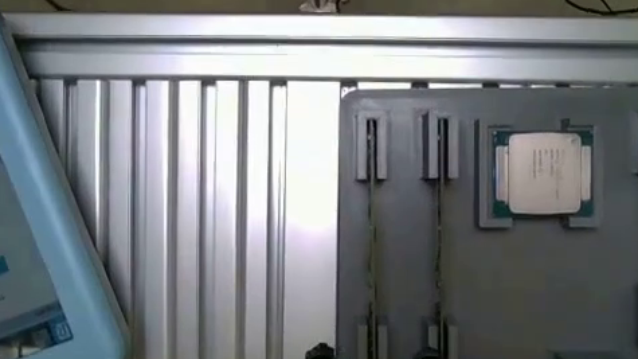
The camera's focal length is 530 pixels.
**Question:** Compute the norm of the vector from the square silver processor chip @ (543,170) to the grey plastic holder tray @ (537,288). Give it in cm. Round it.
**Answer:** 6

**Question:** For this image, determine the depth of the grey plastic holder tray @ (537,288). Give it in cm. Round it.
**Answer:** 29

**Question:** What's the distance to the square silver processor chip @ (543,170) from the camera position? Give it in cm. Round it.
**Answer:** 27

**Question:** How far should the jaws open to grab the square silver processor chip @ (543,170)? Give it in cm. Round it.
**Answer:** 5

